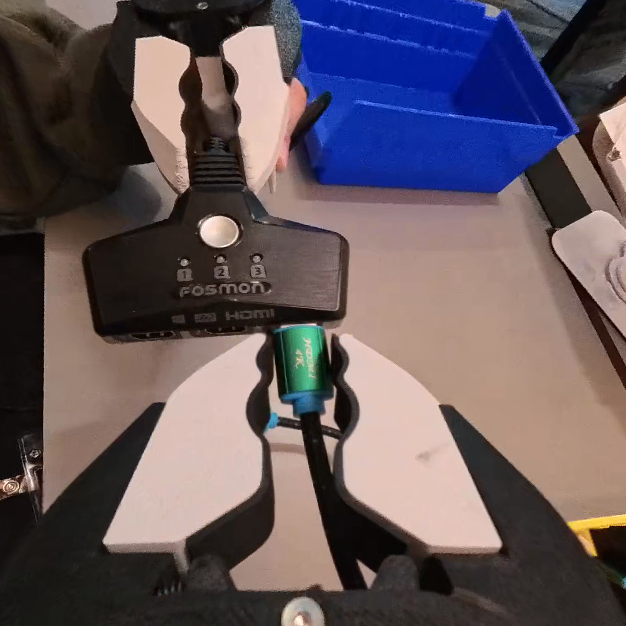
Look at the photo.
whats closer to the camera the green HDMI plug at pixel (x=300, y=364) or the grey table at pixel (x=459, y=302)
green HDMI plug

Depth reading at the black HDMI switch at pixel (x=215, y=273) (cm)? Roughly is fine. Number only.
14

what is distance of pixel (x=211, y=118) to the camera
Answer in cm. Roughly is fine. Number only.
23

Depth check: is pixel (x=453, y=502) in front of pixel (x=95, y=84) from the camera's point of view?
Yes.

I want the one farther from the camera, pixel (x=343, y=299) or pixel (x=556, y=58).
pixel (x=556, y=58)

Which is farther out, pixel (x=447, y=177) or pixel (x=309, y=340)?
pixel (x=447, y=177)

